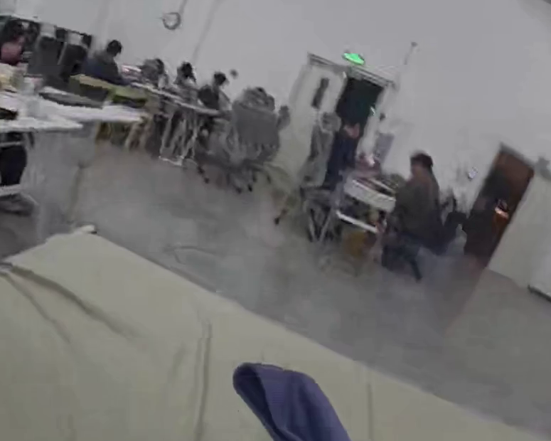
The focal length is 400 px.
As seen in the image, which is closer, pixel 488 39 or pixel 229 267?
pixel 229 267

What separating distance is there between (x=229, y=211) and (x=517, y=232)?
5.239 metres

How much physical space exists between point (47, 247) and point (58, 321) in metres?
0.363

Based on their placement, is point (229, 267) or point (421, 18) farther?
point (421, 18)

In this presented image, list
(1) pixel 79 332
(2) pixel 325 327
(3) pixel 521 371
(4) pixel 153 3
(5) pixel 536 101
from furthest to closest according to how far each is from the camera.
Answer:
(4) pixel 153 3 > (5) pixel 536 101 > (3) pixel 521 371 > (2) pixel 325 327 > (1) pixel 79 332

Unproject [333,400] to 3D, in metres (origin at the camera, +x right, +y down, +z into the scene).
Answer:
(0.136, 0.437, 0.914)

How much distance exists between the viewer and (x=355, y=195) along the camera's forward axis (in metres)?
3.370

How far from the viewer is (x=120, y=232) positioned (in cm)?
265.7

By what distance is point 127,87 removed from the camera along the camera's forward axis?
477.6 cm

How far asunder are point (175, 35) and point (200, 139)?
3.269 meters

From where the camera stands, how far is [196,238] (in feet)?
9.983

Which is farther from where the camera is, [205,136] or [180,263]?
[205,136]

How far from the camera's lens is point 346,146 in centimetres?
379.8

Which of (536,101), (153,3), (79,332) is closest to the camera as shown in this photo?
(79,332)

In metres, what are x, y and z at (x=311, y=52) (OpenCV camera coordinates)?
(0.537, -2.916, 6.673)

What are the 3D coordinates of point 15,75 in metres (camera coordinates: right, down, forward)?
(-1.369, -0.812, 1.819)

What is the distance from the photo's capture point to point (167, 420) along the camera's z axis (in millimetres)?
688

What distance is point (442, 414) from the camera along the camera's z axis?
101.0cm

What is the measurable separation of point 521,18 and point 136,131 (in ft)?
20.721

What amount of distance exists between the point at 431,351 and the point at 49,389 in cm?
263.9

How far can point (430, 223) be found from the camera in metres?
3.959

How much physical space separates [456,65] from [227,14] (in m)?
4.051

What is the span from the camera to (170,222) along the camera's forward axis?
3.151 meters
